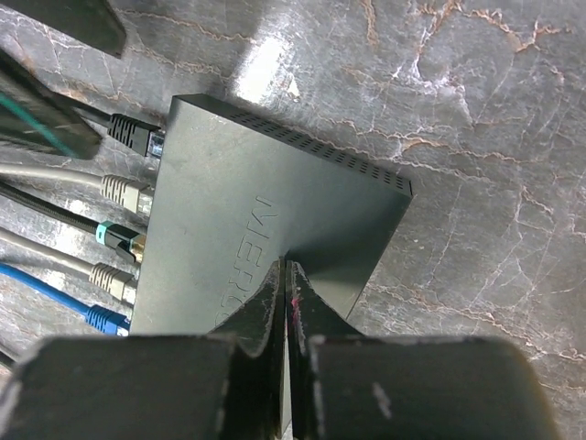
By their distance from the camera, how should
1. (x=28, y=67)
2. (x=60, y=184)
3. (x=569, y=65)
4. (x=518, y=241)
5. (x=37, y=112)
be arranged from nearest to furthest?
(x=37, y=112) → (x=569, y=65) → (x=518, y=241) → (x=28, y=67) → (x=60, y=184)

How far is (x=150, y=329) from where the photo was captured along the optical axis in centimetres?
18.6

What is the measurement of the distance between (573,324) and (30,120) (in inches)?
8.64

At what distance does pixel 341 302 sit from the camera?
153mm

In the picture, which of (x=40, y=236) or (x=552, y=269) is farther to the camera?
(x=40, y=236)

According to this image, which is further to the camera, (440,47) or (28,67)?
(28,67)

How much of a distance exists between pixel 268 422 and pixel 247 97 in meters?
0.13

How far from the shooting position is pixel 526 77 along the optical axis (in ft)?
0.42

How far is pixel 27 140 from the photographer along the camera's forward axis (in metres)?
0.11

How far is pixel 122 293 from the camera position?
0.642 feet

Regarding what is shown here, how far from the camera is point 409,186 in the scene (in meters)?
0.14

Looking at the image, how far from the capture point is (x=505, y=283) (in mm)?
156

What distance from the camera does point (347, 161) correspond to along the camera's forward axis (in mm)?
141

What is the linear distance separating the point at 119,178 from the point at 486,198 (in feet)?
0.55

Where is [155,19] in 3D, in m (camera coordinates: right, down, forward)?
(-0.060, -0.088, 0.156)

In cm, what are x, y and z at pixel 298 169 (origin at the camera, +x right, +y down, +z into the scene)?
(0.3, -2.0, 13.6)

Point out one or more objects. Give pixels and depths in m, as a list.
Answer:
- teal clip (114, 238): 0.185 m
- switch (276, 183): 0.141 m

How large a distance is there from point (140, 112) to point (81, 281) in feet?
0.40
